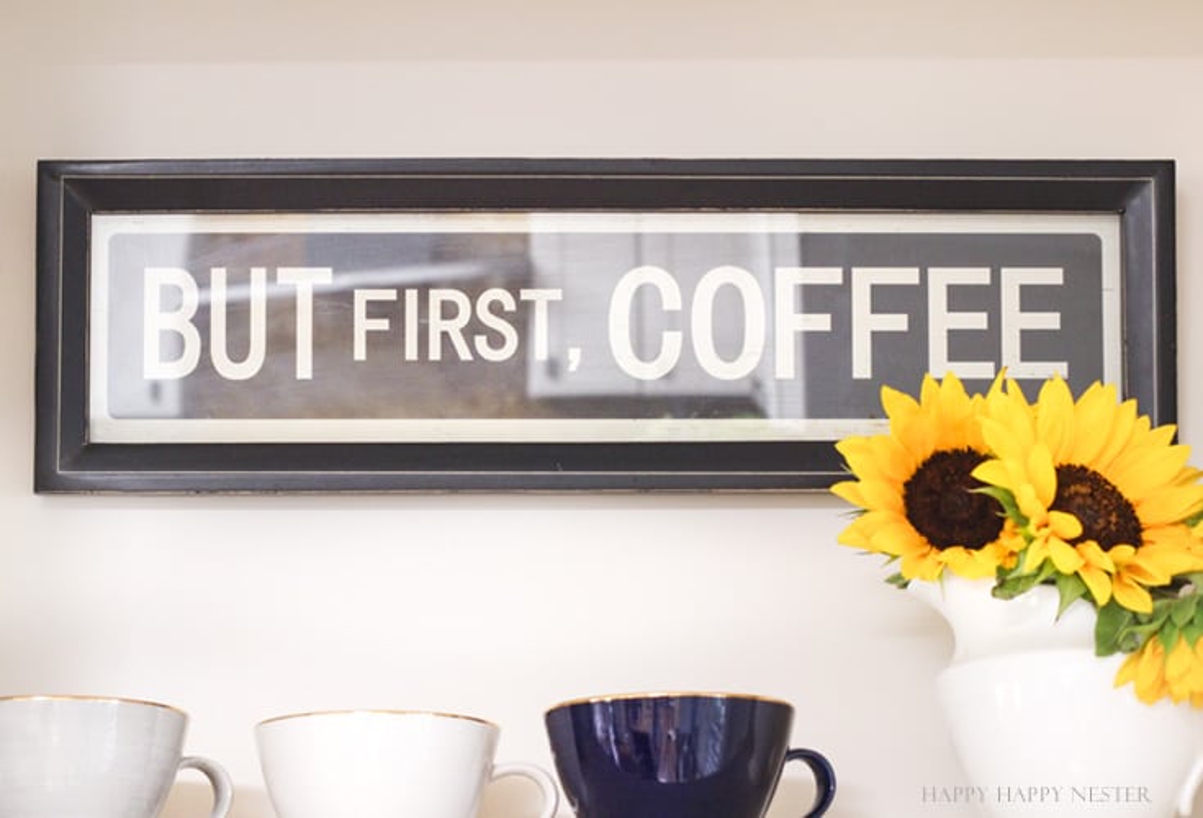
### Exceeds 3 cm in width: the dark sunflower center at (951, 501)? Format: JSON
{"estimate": true}

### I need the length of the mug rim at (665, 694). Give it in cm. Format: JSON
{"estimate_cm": 11}

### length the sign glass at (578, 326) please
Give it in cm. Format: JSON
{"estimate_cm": 54}

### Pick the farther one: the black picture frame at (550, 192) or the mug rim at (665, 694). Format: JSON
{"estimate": "black picture frame"}

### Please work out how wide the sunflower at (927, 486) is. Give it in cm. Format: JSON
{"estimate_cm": 8}

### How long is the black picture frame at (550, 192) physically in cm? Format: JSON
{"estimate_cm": 59}

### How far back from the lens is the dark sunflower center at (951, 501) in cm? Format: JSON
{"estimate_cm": 125}

